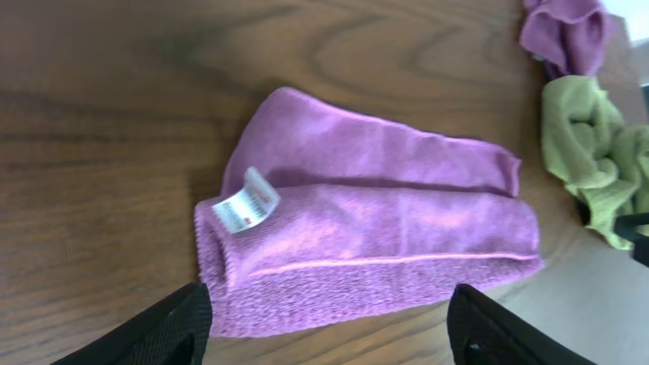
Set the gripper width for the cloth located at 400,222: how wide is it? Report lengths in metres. That'd be about 0.148 m.
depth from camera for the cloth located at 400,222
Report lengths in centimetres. It's about 24.7 cm away.
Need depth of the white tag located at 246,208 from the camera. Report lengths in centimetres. 17.2 cm.
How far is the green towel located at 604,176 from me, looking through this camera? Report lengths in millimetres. Somewhere near 378 mm.
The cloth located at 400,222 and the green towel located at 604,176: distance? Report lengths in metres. About 0.301 m, straight-line.
